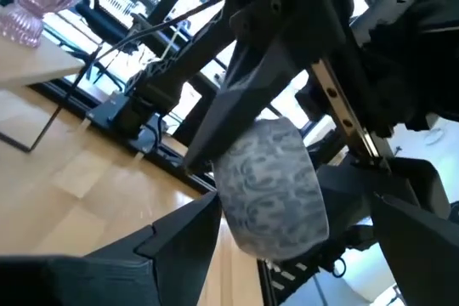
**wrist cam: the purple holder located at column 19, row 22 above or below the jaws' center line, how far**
up 3.4 inches

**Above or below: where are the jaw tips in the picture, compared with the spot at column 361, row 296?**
above

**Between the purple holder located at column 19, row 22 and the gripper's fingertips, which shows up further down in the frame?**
the gripper's fingertips

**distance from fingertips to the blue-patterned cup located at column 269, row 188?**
about 0.7 inches

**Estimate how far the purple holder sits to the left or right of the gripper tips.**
left 10.3 inches

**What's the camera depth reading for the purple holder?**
about 10.7 inches

